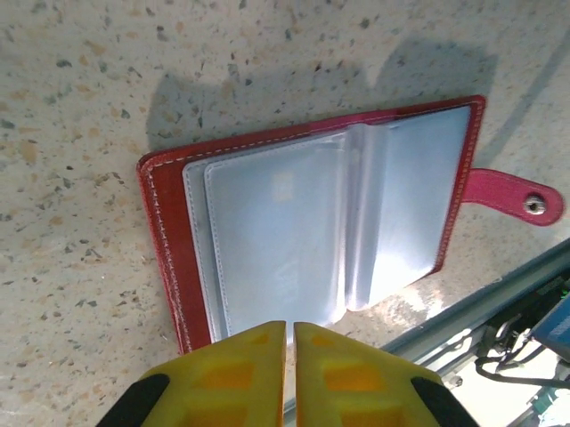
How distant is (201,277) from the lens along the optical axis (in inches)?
4.67

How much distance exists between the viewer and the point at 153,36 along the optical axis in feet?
0.289

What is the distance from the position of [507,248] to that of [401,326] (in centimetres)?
11.6

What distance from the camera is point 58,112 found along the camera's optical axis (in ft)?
0.277

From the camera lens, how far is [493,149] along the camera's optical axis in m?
0.196

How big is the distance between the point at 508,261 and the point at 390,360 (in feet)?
0.887

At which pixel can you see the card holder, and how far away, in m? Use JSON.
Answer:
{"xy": [165, 258], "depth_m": 0.110}

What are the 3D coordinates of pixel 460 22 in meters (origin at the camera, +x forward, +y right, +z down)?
(0.141, 0.072, -0.078)

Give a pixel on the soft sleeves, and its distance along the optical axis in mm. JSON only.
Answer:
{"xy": [276, 249], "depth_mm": 129}

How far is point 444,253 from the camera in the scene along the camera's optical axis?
0.673ft

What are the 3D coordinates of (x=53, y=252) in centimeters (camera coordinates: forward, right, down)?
(9.8, -6.6, 1.1)

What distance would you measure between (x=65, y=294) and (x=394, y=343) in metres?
0.211

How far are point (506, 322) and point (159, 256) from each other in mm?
350

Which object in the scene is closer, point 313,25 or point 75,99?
point 75,99

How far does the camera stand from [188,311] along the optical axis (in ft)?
0.405

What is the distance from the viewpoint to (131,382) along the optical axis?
0.133m

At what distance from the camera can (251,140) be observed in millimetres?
110

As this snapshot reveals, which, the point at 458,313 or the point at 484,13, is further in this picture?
the point at 458,313

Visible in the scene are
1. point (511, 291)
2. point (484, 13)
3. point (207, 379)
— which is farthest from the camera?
point (511, 291)
